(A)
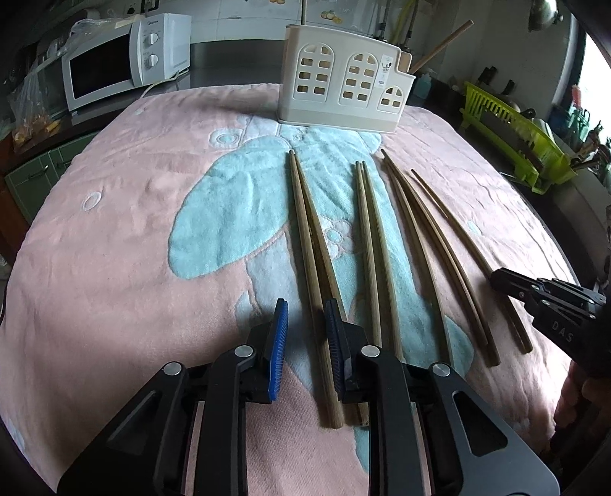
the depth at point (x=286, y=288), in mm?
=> 141
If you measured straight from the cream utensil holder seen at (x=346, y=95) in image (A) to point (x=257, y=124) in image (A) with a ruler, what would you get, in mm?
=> 126
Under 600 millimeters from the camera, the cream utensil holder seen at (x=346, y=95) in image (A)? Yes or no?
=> yes
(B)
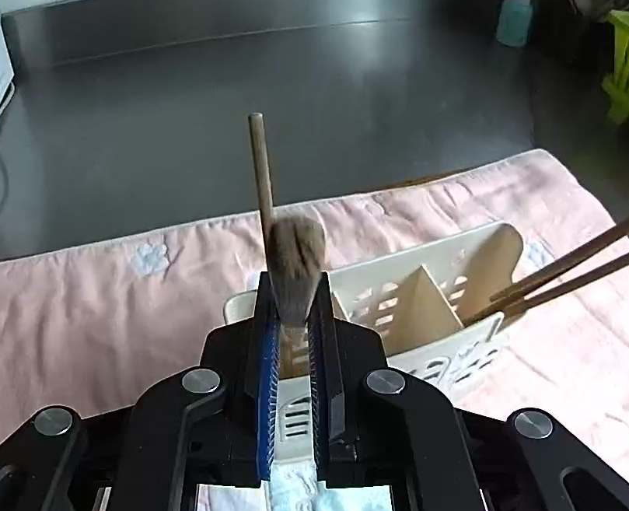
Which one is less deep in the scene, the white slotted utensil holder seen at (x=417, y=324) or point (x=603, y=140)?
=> white slotted utensil holder seen at (x=417, y=324)
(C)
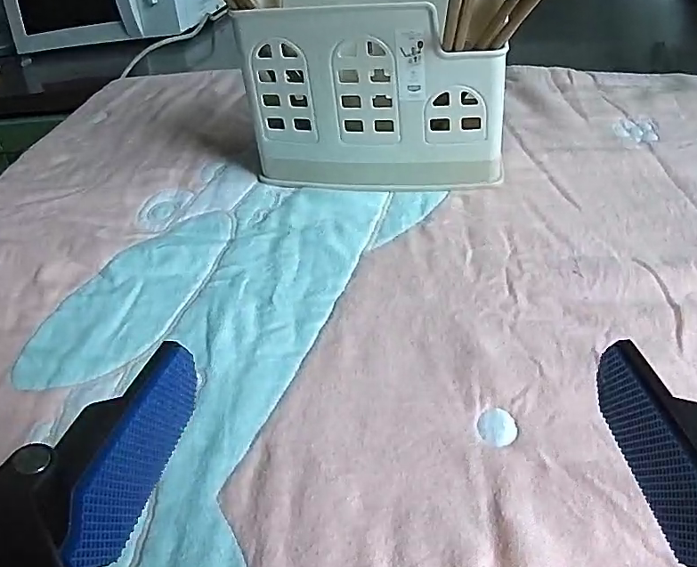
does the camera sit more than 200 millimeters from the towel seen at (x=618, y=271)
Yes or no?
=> yes
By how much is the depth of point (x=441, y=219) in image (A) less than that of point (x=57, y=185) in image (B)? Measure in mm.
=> 332
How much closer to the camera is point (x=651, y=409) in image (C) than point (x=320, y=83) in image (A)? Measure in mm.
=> 164
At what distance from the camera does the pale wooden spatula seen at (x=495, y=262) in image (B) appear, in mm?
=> 323
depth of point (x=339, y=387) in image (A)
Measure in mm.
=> 67
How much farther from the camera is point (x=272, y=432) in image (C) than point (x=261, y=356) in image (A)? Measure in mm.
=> 192
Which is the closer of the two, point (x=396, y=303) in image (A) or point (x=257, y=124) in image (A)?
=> point (x=396, y=303) in image (A)
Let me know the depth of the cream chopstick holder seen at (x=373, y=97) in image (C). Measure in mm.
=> 364
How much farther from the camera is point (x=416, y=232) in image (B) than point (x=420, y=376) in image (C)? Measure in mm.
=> 213
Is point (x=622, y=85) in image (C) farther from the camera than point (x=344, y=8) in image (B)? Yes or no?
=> no
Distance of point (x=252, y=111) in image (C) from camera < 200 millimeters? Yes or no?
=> no
